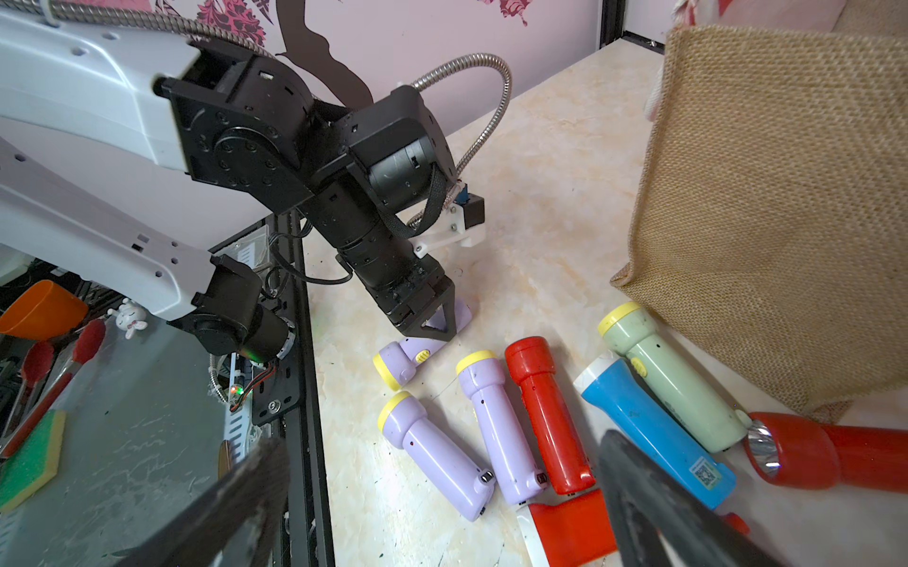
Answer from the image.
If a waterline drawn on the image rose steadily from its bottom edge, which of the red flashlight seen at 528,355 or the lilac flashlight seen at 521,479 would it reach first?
The lilac flashlight
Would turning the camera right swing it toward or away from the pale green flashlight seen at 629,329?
Toward
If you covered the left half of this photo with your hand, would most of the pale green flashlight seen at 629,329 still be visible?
Yes
